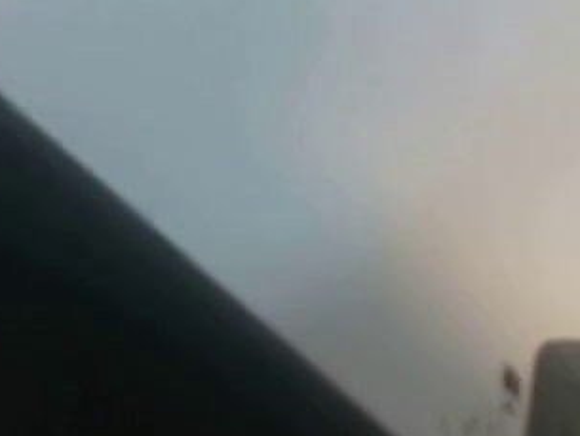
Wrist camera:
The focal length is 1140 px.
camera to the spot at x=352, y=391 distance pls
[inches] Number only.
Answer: 7.1
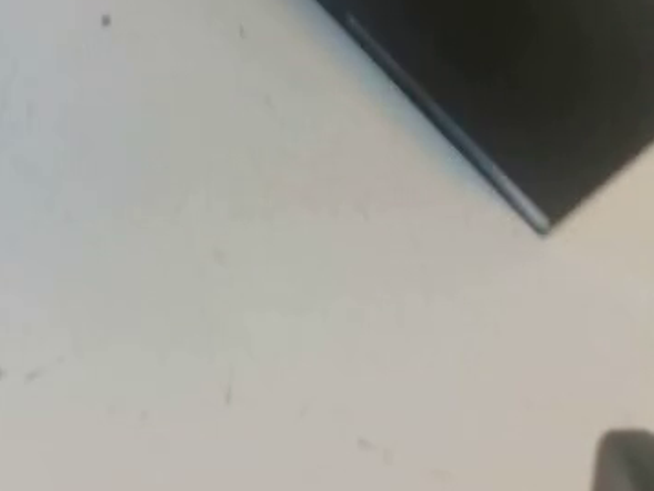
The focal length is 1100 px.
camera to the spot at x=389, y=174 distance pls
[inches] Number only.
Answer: 14.2
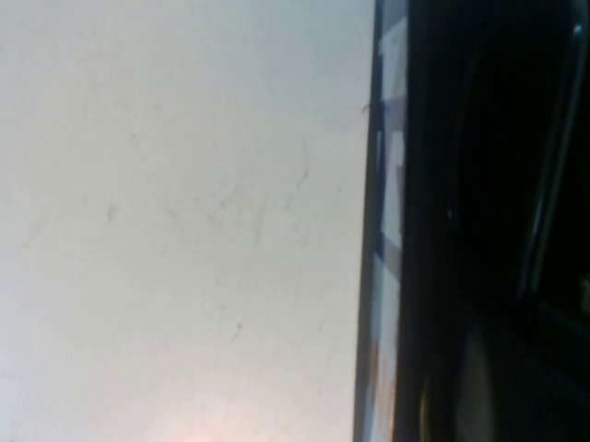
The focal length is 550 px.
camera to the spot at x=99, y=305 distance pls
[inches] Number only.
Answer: 6.1
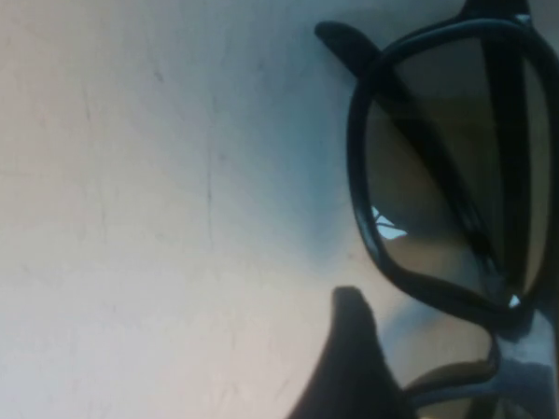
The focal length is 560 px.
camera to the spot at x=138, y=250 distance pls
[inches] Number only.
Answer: 5.4
